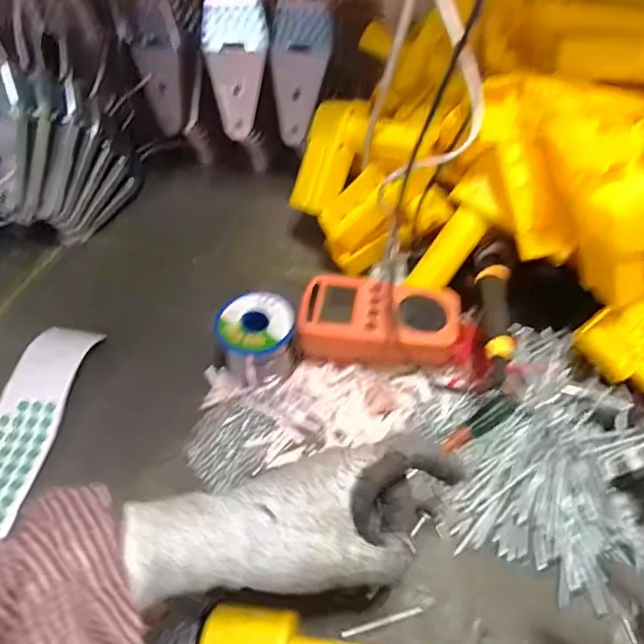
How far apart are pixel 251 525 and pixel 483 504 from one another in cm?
21.0

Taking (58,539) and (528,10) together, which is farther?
(528,10)

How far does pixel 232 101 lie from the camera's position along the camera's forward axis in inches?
22.53

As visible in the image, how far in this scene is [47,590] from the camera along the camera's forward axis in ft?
0.658

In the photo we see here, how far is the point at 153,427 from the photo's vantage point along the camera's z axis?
0.495 meters

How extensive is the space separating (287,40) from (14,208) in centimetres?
32.8

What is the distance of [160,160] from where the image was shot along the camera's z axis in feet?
2.135

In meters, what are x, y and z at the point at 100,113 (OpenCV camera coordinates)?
(-0.235, -0.221, 0.546)

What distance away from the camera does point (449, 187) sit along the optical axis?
0.469 meters

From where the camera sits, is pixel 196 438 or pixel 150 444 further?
pixel 150 444

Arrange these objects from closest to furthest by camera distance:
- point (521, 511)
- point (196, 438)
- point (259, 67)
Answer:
point (521, 511), point (196, 438), point (259, 67)

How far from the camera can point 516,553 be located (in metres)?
0.370

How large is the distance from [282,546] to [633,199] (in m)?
0.307

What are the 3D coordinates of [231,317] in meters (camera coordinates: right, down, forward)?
(-0.076, -0.004, 0.433)

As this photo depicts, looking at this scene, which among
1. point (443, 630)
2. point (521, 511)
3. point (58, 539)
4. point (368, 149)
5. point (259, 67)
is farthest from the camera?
point (259, 67)

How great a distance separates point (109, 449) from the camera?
46.1 cm

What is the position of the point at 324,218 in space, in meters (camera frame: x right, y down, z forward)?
(0.003, -0.102, 0.512)

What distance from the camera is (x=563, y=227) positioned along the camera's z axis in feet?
1.345

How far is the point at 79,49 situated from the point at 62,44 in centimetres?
1.5

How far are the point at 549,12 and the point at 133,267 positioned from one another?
1.543ft

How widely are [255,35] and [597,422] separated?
49.6 centimetres

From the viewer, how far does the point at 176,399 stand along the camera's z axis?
522 mm

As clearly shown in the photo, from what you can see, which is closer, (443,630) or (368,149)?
(443,630)
